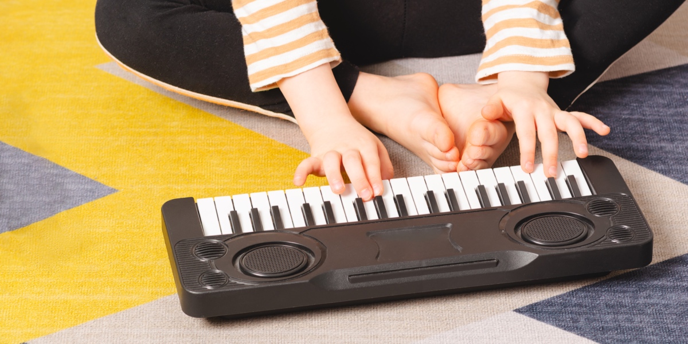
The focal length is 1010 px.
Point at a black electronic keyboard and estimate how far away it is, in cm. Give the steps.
Position in the image: (403, 238)
Edge pixels: (172, 259), (644, 218)
Apparent size = √((644 - 172)² + (259 - 218)²) = 474 px
Physical size ≈ 42.0 cm
Distance from the camera = focal length × physical size / apparent size = 1010 × 42.0 / 474 = 89.5 cm
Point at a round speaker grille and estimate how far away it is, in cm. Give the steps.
Position in the image: (274, 261)
Edge pixels: (240, 262), (307, 259)
Apparent size = √((307 - 240)² + (262 - 259)²) = 67 px
Physical size ≈ 5.8 cm
Distance from the camera = focal length × physical size / apparent size = 1010 × 5.8 / 67 = 87.4 cm
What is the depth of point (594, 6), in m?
1.187
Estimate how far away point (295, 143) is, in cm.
116.0
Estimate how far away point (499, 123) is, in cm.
105.8
